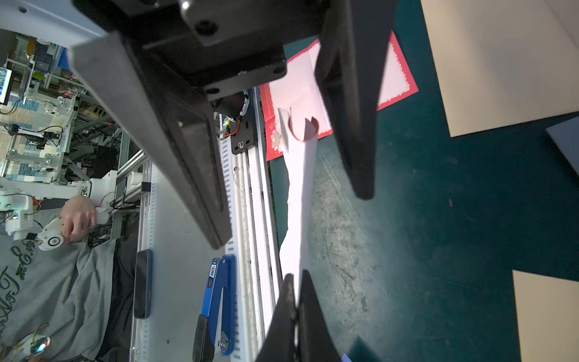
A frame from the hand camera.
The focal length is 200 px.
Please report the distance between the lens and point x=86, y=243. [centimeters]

Point x=86, y=243 sits about 86.1 cm away.

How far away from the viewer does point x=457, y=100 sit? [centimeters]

Estimated at 22.7 cm.

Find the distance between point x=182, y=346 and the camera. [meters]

Somewhere near 0.451 m.

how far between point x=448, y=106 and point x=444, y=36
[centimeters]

It comes to 8.5 cm.

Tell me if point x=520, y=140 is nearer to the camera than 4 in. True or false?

false

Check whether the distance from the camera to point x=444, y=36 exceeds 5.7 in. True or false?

true

